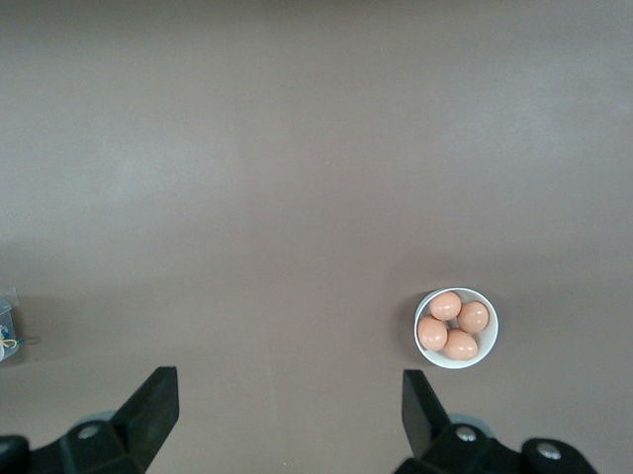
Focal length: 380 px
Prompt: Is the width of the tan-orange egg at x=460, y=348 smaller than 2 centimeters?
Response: No.

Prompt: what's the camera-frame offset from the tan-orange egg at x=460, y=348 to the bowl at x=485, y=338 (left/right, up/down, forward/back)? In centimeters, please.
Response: Right: 4.1 centimeters, up: 0.9 centimeters, forward: 1.6 centimeters.

